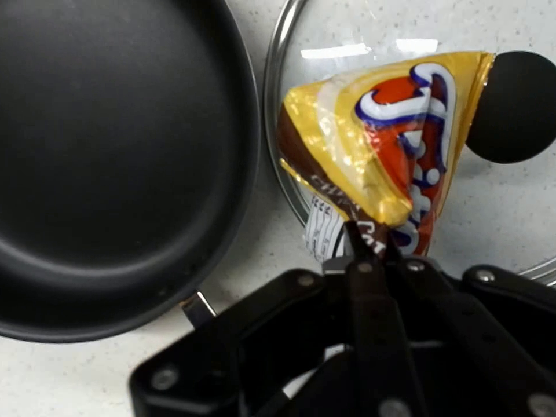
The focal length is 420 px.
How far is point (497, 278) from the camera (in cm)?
11.9
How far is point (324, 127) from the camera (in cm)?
15.3
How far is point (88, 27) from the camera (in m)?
0.280
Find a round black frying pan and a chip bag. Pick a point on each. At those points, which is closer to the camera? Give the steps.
Round black frying pan: pixel (88, 113), depth ≈ 29.0 cm
Chip bag: pixel (374, 123), depth ≈ 14.6 cm
Compare the depths: 14.6 < 29.0
Closer to the camera: chip bag
